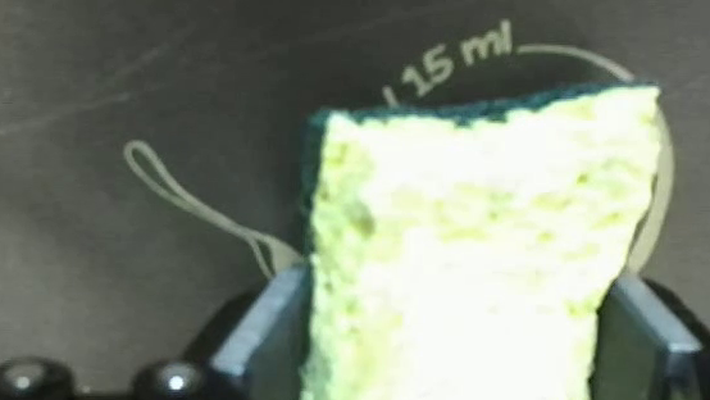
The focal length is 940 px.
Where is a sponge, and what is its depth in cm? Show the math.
Position in the image: (479, 278)
Edges: (311, 279), (604, 295)
Apparent size = √((604 − 311)² + (295 − 279)²) = 293 px
True size ≈ 4.6 cm
Depth = focal length × true size / apparent size = 940 × 4.6 / 293 = 14.8 cm
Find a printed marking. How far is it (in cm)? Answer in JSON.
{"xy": [458, 59], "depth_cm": 14.7}
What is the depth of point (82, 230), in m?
0.155
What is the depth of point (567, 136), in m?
0.135
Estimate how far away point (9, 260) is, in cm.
15.6
